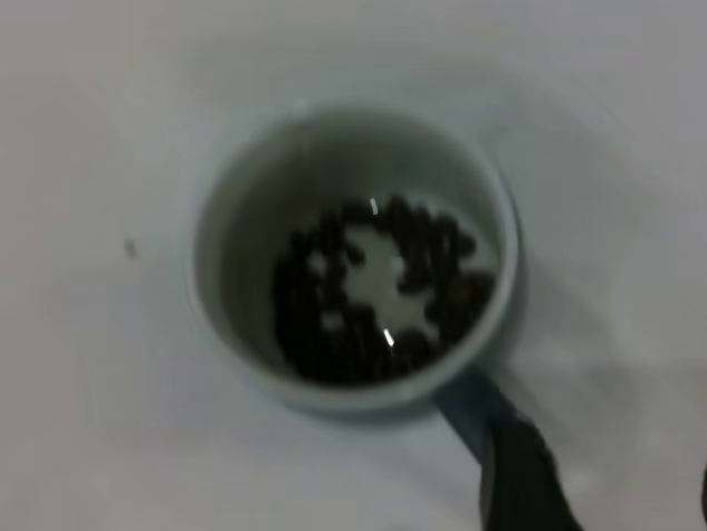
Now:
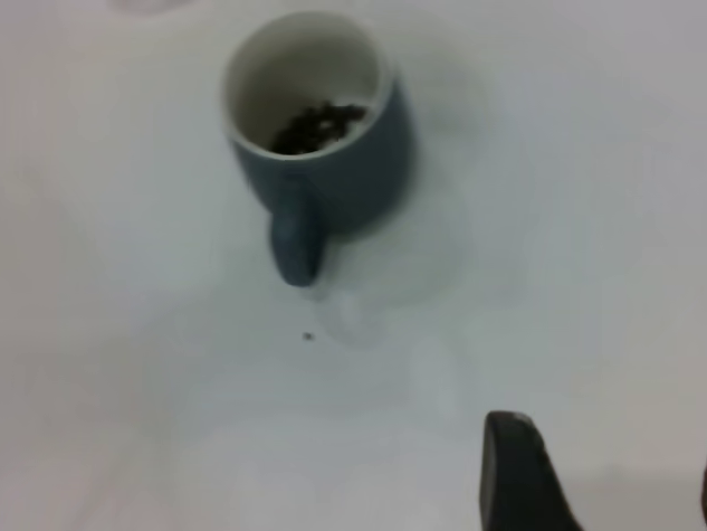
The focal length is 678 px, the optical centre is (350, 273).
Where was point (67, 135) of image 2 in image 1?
out of view
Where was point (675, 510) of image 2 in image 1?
[633, 408]
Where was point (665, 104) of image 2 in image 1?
out of view
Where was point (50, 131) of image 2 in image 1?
out of view
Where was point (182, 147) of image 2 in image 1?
out of view
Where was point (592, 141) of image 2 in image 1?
out of view
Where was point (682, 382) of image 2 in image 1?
[631, 237]
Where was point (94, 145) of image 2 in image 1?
out of view
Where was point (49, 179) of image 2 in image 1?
out of view
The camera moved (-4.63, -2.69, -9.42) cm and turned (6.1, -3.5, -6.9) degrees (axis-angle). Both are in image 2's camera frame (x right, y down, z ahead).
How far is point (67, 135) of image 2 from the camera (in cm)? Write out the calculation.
Same point in image 1: out of view, so can't triangulate
Estimated depth ≈ 43.2 cm
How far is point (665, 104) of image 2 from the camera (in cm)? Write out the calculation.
Same point in image 1: out of view, so can't triangulate
Estimated depth ≈ 35.9 cm
